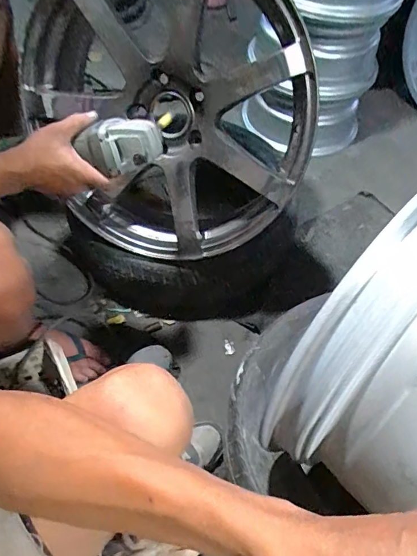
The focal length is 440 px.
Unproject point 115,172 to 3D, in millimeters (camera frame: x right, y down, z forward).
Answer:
(-126, -141, 633)

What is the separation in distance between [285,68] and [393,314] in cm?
48.2

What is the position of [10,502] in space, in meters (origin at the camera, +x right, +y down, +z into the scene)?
(-0.128, 0.145, 0.273)

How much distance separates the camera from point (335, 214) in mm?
1176

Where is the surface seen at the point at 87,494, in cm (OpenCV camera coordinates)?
(-7.5, 13.5, 26.2)

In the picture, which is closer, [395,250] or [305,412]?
[395,250]

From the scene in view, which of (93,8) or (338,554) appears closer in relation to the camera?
(338,554)

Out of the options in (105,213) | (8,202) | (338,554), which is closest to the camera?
(338,554)

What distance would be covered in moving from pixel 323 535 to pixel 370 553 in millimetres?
26

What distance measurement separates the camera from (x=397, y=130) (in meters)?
1.459

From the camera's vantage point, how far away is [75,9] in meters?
0.791

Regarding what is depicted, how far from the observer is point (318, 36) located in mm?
935

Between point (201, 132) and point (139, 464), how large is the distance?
0.666 meters

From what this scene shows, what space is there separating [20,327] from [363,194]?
3.227 ft

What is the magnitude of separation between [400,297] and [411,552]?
236 millimetres

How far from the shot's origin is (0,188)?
0.582m

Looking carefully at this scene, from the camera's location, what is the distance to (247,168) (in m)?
0.776

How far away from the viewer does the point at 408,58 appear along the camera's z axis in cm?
151.1

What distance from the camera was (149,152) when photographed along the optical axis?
64.1 centimetres

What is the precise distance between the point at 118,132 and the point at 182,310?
1.442 ft

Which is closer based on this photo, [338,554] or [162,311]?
[338,554]

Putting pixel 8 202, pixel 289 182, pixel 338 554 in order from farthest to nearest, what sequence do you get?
pixel 8 202 > pixel 289 182 > pixel 338 554

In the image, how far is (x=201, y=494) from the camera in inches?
9.51
